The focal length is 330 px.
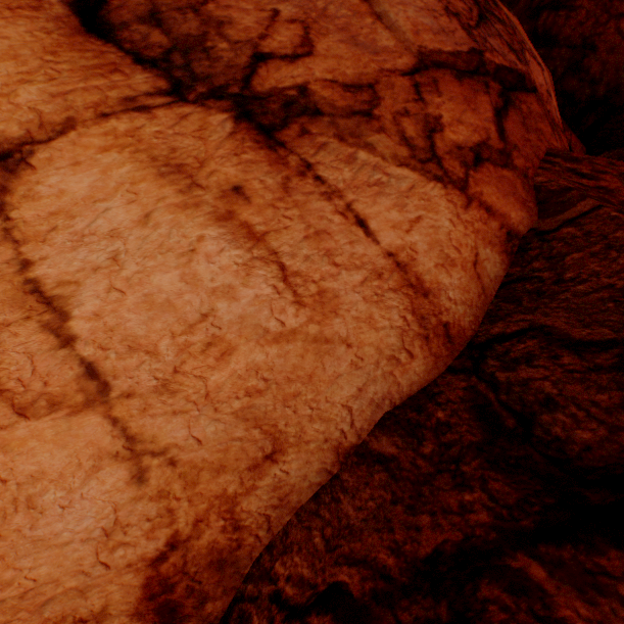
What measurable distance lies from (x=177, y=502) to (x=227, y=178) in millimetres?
2148

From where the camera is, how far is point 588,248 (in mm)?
2366

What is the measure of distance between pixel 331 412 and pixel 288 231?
125 cm

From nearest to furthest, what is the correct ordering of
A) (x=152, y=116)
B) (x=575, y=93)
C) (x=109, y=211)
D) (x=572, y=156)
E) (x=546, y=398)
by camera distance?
(x=546, y=398), (x=109, y=211), (x=152, y=116), (x=572, y=156), (x=575, y=93)

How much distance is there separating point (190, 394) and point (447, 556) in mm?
1604

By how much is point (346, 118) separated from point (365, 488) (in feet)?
8.67

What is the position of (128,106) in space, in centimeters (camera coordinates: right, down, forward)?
(-123, -137, 221)

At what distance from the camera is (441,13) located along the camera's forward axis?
3.33m

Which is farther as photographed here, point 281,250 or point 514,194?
point 514,194

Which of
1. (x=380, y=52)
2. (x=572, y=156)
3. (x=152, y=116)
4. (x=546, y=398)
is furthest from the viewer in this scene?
(x=572, y=156)

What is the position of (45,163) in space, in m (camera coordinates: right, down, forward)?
(-1.65, -0.91, 2.03)

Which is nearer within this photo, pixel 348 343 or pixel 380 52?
pixel 348 343

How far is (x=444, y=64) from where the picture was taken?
119 inches

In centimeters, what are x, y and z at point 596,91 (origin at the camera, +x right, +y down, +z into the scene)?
(818, -632, 937)

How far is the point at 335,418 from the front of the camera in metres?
2.23

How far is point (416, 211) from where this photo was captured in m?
2.43

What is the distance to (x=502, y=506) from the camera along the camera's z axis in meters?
1.49

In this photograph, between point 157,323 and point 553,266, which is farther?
point 553,266

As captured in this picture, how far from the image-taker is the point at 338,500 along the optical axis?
2131 mm

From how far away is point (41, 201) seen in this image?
200 centimetres

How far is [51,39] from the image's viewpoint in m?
2.23

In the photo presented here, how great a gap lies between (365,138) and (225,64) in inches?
46.1

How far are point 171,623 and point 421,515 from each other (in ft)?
6.13
